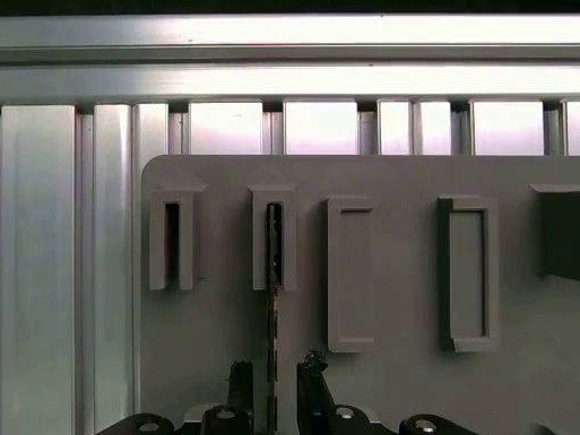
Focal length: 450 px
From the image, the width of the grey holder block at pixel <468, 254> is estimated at 21 millimetres.
